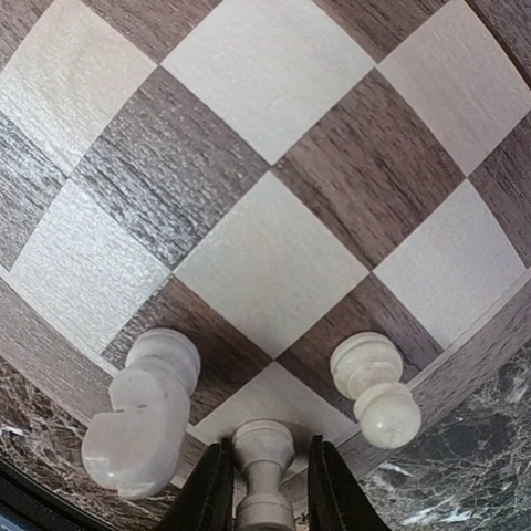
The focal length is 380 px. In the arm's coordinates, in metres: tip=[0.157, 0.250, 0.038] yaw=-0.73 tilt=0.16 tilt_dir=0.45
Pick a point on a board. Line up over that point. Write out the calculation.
Board: pixel (258, 144)
Going straight down, the gripper lands at: (270, 453)
Error right in the picture ≈ -0.002 m
Error up in the picture ≈ 0.079 m
Picture right, in the arm's axes = (cos(yaw), sin(yaw)) = (cos(-0.73), sin(-0.73)) = (0.745, -0.667)
Picture up, in the arm's axes = (-sin(yaw), cos(yaw)) = (0.667, 0.745)
Move = error right × picture right + error up × picture up = -0.002 × (0.745, -0.667) + 0.079 × (0.667, 0.745) = (0.051, 0.060) m
Target = tip + move = (0.157, 0.250) + (0.051, 0.060) = (0.208, 0.310) m
Distance to move = √(0.051² + 0.060²) = 0.079 m
Lined up before moving (within 0.02 m)? 0.079 ≥ 0.02, so no
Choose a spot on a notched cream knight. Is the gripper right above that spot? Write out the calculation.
Notched cream knight: pixel (142, 414)
Going straight down, the gripper lands at: (270, 453)
Error right in the picture ≈ -0.023 m
Error up in the picture ≈ 0.036 m
Picture right, in the arm's axes = (cos(yaw), sin(yaw)) = (cos(-0.73), sin(-0.73)) = (0.745, -0.667)
Picture up, in the arm's axes = (-sin(yaw), cos(yaw)) = (0.667, 0.745)
Move = error right × picture right + error up × picture up = -0.023 × (0.745, -0.667) + 0.036 × (0.667, 0.745) = (0.007, 0.042) m
Target = tip + move = (0.157, 0.250) + (0.007, 0.042) = (0.164, 0.292) m
Distance to move = √(0.007² + 0.042²) = 0.043 m
Lined up (within 0.02 m)? 0.043 ≥ 0.02, so no
